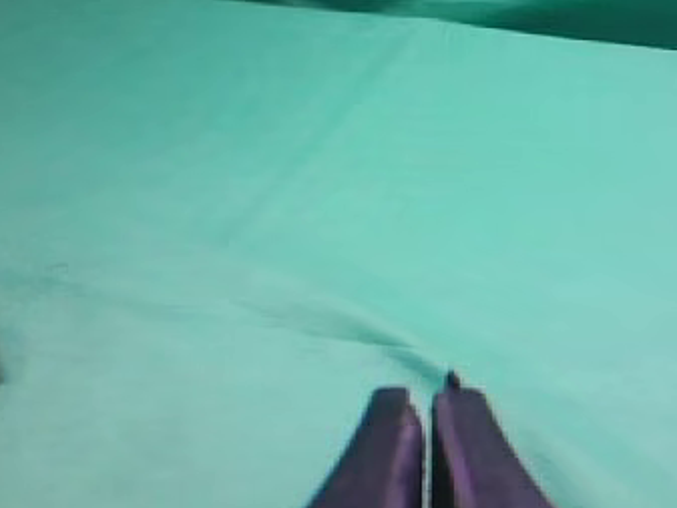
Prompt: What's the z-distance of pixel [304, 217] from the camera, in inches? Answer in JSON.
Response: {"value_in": 22}

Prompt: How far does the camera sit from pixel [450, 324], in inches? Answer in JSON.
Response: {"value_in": 19}

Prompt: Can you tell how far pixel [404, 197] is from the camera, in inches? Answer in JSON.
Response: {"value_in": 22}

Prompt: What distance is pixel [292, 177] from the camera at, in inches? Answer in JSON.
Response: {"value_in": 23}

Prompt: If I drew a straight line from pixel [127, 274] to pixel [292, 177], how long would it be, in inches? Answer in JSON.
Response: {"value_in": 5}

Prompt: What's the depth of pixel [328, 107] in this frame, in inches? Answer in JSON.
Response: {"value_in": 26}

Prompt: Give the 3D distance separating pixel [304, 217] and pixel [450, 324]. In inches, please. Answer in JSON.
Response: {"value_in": 5}

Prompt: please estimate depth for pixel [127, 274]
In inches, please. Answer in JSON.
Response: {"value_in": 21}

